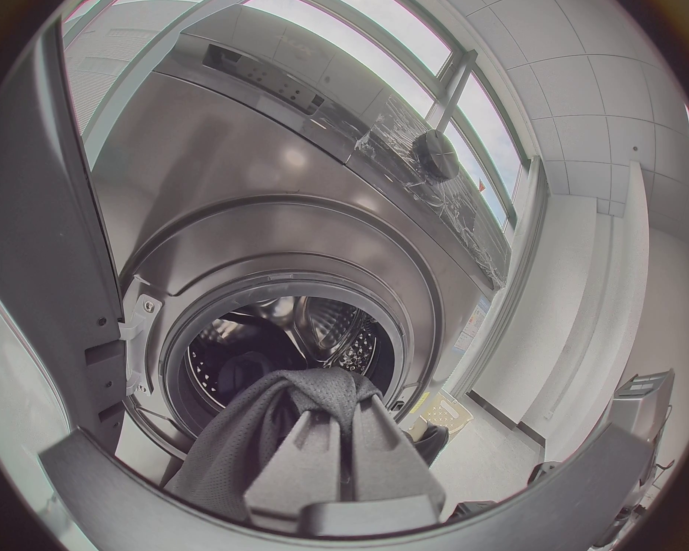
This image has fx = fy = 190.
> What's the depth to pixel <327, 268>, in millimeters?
Approximately 184 millimeters
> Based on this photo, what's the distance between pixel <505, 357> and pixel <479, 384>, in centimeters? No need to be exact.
Approximately 42 centimeters
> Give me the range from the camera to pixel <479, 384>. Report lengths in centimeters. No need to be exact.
Approximately 172 centimeters
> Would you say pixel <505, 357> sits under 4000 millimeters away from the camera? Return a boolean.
True
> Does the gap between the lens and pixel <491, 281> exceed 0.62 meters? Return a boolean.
False
